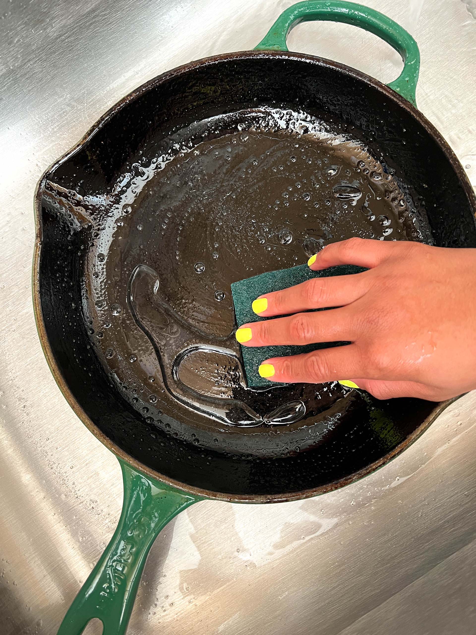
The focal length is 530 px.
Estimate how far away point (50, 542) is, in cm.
35.5
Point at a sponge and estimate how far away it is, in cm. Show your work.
Position in the image: (266, 287)
Edges: (246, 381), (306, 264)
Size in the image = sqrt((306 - 246)^2 + (381 - 264)^2) = 131 px
Actual size ≈ 7.9 cm
Distance = focal length * actual size / size in the image = 530 * 7.9 / 131 = 32.0 cm
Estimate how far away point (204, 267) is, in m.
0.341
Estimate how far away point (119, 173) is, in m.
0.348
